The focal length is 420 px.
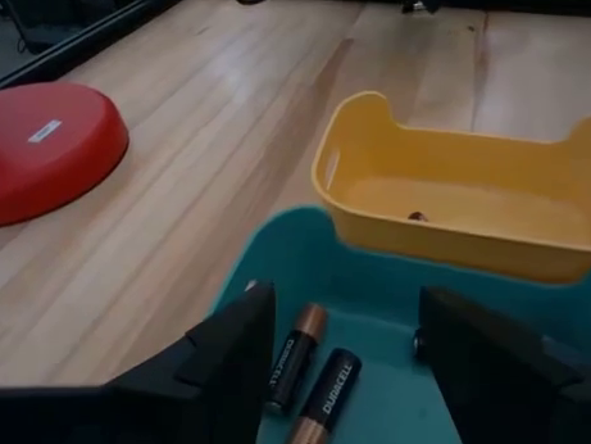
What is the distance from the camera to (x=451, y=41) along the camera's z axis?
0.42m

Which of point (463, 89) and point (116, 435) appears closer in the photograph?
point (116, 435)

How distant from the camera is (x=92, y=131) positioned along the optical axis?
0.29 metres

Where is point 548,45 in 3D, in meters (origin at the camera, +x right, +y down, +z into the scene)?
(0.249, -0.174, 0.401)

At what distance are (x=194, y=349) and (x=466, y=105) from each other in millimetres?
328

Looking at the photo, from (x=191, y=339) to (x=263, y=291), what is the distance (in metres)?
0.03

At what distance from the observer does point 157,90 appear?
0.39 m

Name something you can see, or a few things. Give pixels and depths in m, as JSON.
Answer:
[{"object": "yellow tray", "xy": [498, 186], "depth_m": 0.248}, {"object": "red lamp", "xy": [10, 155], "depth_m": 0.274}, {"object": "teal tray", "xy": [278, 250], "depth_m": 0.171}]

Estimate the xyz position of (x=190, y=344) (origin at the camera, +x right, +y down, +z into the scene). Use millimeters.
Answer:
(-18, 21, 71)

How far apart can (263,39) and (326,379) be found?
1.293 feet

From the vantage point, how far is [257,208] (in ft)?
0.86

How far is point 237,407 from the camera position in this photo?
0.07m

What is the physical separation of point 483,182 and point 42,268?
0.864 ft

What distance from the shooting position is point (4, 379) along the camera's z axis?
19.2cm

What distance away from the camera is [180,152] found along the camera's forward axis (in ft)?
1.03

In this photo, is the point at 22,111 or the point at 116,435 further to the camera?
the point at 22,111

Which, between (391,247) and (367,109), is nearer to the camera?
(391,247)

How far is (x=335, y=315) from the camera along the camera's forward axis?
0.650 ft
